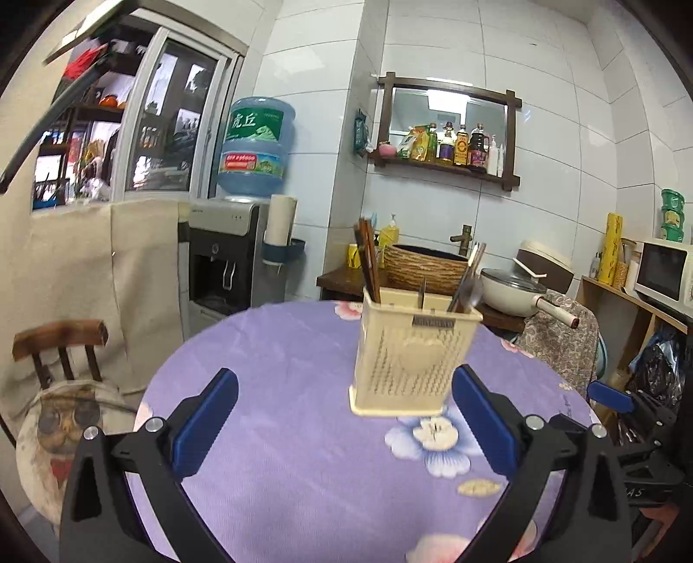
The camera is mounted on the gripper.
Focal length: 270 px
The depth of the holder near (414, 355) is 11.8in.
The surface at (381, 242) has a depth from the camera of 50.3in.
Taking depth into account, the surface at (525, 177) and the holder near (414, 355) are 51.3in apart.
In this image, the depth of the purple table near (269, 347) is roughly 17.8in.
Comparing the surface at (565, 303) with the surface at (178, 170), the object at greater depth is the surface at (178, 170).
